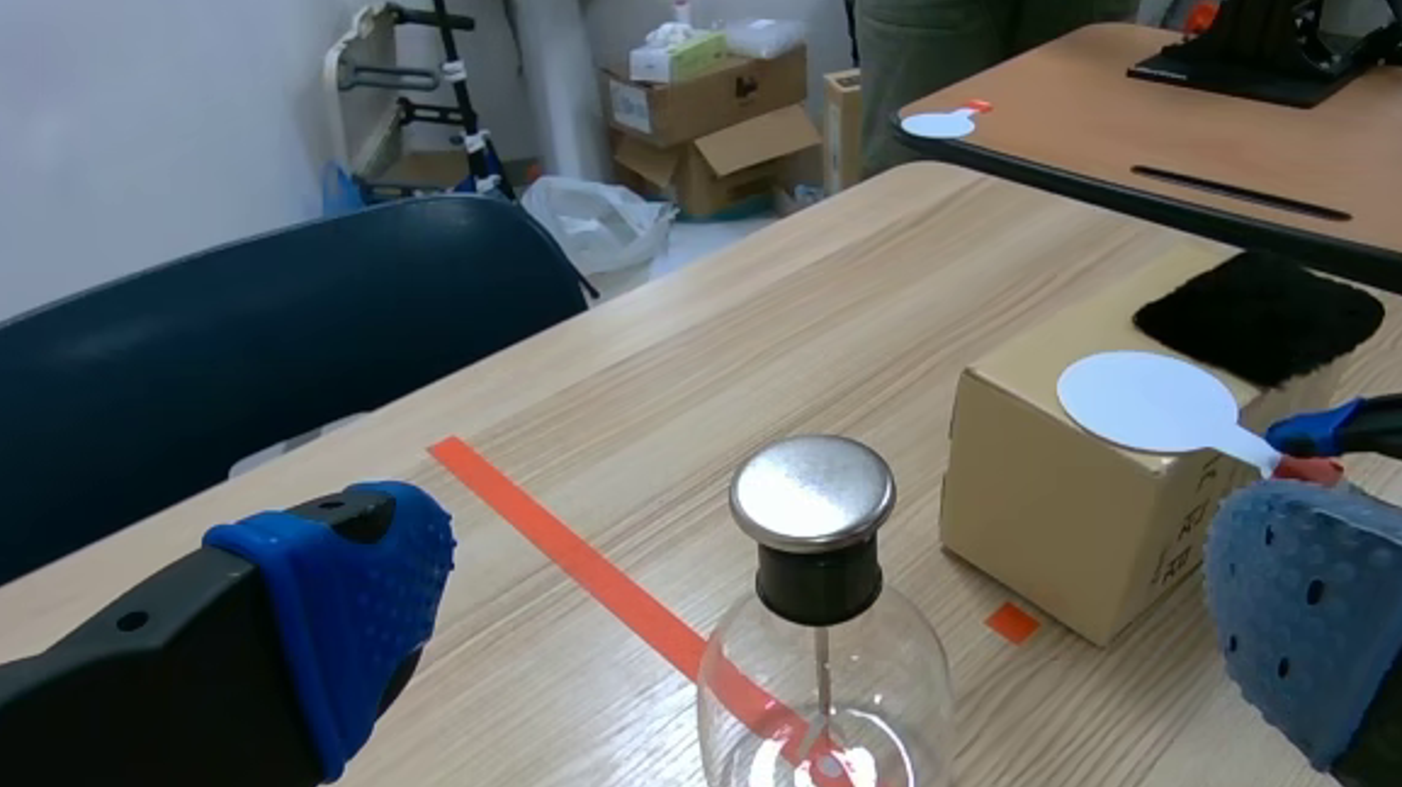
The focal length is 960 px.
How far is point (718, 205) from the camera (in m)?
2.308
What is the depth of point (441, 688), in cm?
42.4
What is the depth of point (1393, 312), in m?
0.619
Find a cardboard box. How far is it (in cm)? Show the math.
Pixel: (683, 112)
Opposite edges: (605, 113), (805, 87)
Size in pixels = √((805 - 605)² + (113 - 87)²) = 202 px
True size ≈ 48.5 cm
Distance = focal length · true size / size in pixels = 960 · 48.5 / 202 = 230.5 cm
